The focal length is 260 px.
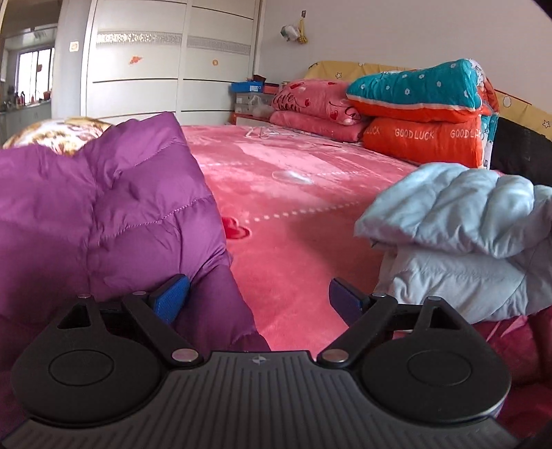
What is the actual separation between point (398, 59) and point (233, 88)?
56.52 inches

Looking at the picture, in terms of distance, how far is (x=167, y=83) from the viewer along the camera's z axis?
1702 millimetres

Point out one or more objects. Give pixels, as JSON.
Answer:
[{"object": "coat", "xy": [104, 214]}, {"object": "pink bed cover", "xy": [293, 193]}]

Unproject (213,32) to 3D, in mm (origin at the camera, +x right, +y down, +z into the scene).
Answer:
(-504, -1668, 1676)

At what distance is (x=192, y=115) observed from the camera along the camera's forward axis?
1.979m

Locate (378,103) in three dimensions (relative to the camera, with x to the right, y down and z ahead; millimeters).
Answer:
(448, -527, 920)

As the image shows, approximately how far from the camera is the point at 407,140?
2.835ft

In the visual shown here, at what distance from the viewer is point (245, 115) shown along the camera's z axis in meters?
1.997

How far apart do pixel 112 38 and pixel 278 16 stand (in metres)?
1.408

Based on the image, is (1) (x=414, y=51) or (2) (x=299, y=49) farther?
(2) (x=299, y=49)

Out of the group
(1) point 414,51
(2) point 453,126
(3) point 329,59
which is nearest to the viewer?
(2) point 453,126

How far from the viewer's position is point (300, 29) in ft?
5.258

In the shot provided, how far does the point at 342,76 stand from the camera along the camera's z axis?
1.496 metres

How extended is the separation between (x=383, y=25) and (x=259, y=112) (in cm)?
117.2

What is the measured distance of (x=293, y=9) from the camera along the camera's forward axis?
5.157ft

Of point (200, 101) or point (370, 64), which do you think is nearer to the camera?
point (370, 64)

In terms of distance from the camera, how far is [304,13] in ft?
4.990

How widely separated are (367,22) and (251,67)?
1196 millimetres
